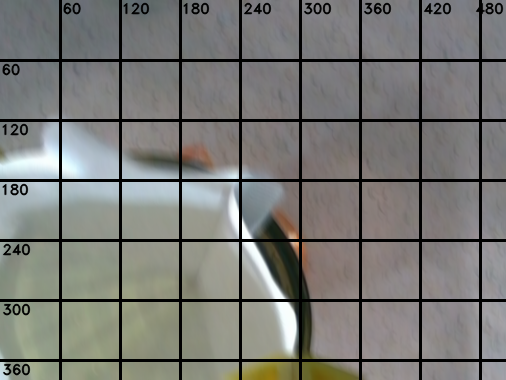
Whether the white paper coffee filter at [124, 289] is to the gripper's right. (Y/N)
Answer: N
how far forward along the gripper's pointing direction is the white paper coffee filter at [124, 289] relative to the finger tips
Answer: About 6.1 centimeters, forward only.
